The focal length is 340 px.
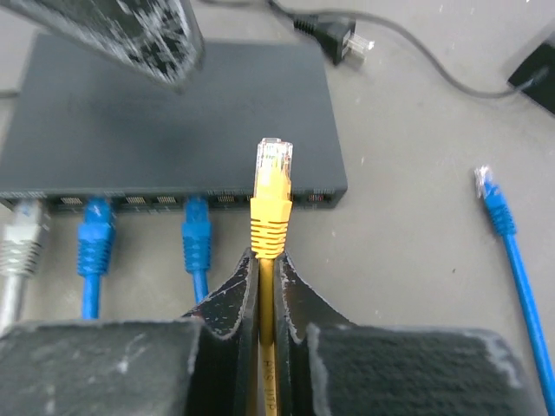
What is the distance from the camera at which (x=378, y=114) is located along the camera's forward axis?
0.733ft

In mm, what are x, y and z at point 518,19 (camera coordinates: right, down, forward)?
(210, -167, 293)

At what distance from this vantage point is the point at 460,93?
24.3cm

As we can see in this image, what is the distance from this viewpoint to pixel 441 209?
7.80 inches

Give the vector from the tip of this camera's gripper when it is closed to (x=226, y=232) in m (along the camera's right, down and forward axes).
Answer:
(-0.022, -0.009, 0.026)

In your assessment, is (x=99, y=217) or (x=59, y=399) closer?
(x=59, y=399)

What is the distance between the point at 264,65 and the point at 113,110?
0.085m

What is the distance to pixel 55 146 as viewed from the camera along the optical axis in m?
0.154

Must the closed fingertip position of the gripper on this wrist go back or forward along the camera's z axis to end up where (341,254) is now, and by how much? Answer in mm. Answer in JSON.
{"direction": "forward", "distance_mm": 29}

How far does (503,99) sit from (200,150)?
8.86 inches

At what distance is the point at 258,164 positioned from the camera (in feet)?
0.414

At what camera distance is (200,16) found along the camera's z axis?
0.241m

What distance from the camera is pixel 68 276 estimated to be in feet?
0.511

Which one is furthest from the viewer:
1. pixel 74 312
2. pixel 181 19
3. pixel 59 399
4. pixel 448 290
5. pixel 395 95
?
pixel 395 95

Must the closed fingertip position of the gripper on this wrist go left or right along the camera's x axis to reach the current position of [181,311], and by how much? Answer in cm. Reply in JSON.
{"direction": "left", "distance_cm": 4.0}

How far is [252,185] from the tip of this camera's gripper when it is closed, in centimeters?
3.5

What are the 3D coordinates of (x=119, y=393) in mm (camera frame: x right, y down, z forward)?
(-14, 16, 30)

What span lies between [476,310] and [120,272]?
179mm

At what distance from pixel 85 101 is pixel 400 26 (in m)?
0.236

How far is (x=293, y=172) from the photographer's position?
0.166 meters

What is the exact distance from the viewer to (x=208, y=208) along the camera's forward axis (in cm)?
17.5

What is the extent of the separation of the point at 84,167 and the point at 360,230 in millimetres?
140

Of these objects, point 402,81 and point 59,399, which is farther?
point 402,81

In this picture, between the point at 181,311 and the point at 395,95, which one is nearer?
the point at 181,311

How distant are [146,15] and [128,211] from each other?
121 millimetres

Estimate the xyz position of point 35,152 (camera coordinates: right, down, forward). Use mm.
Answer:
(-109, -26, 152)

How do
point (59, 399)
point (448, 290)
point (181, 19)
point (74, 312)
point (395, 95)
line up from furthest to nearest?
point (395, 95)
point (448, 290)
point (74, 312)
point (181, 19)
point (59, 399)
